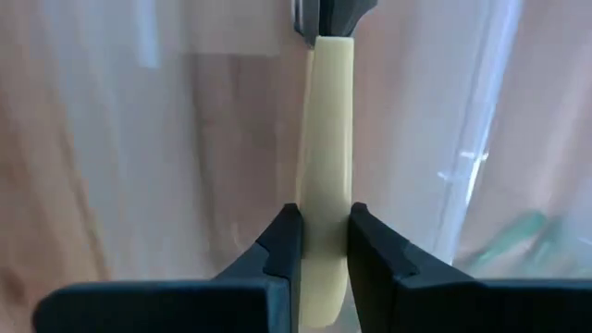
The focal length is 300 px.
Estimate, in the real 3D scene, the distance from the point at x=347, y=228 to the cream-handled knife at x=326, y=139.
About 29 millimeters.
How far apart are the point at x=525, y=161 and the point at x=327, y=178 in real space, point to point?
About 139 millimeters.
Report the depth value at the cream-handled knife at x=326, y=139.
About 96 millimeters.
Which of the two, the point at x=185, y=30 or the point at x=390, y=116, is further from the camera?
The point at x=390, y=116.
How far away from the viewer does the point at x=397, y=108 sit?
About 141 millimeters.
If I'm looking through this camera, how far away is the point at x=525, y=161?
About 167 millimeters.
